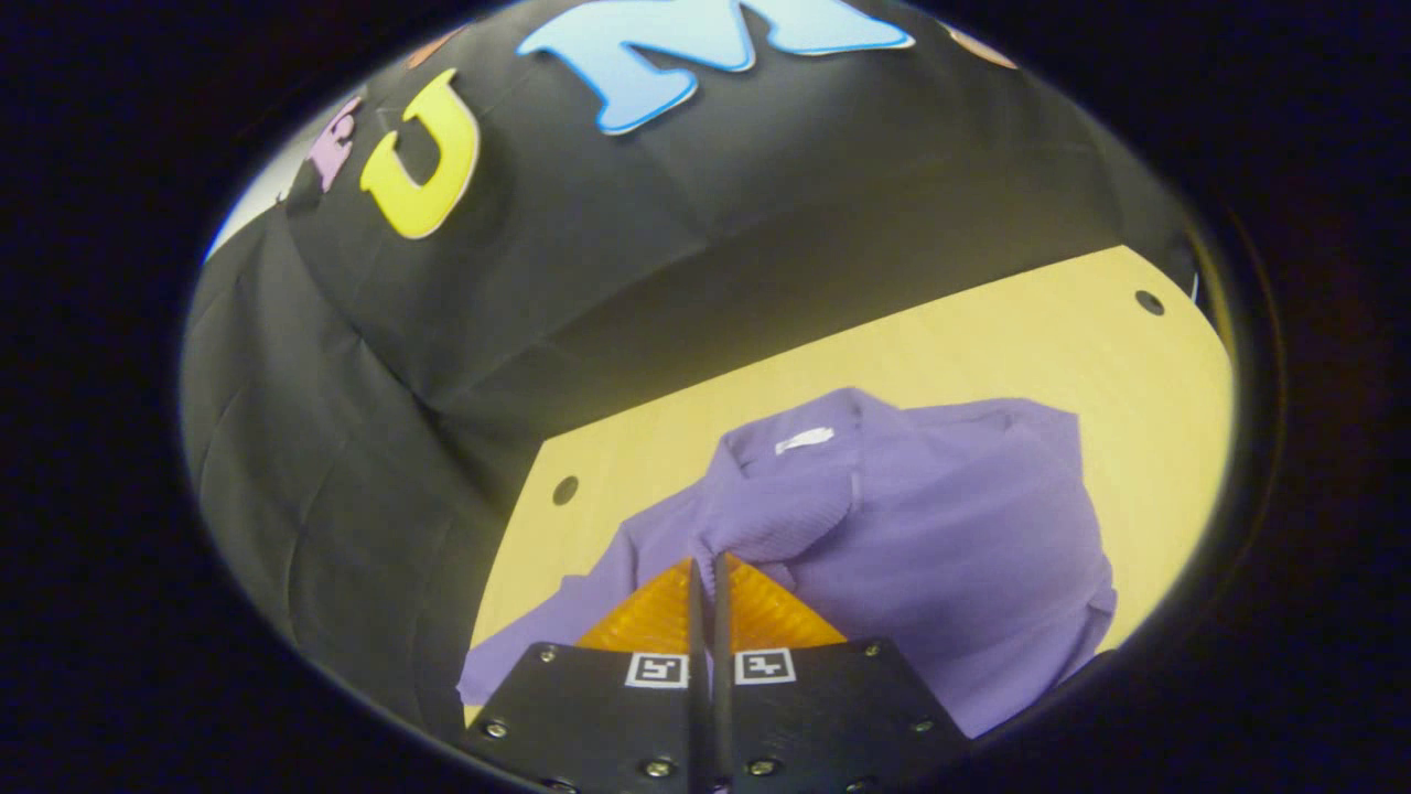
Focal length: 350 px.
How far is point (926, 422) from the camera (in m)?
0.266
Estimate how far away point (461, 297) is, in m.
0.431
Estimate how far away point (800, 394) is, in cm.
40.0
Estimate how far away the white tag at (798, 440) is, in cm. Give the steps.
True size: about 6.1 cm
Endpoints: (774, 447), (834, 431)
Size in the image = sqrt((834 - 774)^2 + (447 - 431)^2) = 62 px
Distance = focal length * true size / size in the image = 350 * 6.1 / 62 = 34.4 cm
